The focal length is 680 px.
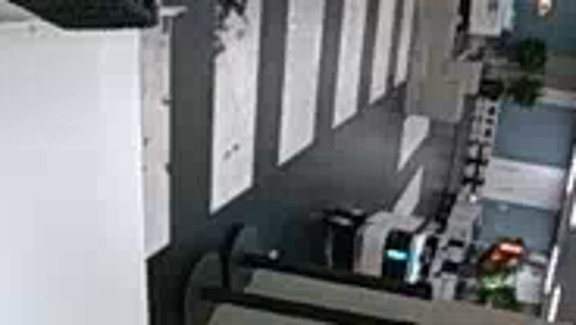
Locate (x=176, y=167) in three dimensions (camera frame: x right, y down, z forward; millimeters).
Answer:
(-365, 22, 2445)

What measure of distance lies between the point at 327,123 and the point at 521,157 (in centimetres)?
1173.8

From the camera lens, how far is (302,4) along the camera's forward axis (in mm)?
3385

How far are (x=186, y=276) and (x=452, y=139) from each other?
10.205 m

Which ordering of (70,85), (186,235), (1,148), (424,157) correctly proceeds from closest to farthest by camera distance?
(1,148) → (70,85) → (186,235) → (424,157)

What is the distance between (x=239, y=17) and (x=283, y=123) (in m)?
0.771

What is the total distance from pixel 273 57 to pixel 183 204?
0.920m

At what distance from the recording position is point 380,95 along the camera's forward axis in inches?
216.72

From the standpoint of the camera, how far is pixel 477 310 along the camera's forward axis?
307.7cm

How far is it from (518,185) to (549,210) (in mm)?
915

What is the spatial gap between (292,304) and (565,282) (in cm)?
1029.5

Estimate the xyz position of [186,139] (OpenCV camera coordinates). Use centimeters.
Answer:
(-33.7, -7.6, 248.2)

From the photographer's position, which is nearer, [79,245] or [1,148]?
[1,148]

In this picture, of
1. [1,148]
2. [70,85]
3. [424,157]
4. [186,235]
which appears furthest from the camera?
[424,157]

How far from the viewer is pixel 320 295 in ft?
10.773

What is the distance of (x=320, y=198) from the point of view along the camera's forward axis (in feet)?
14.162

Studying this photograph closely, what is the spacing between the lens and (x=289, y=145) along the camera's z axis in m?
3.558

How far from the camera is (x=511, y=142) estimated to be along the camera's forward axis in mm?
14830

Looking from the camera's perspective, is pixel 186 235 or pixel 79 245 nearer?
pixel 79 245

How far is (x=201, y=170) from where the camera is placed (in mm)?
2643

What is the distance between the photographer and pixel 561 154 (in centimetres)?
1441.7

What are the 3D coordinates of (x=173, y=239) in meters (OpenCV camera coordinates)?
(-0.391, 0.278, 2.513)
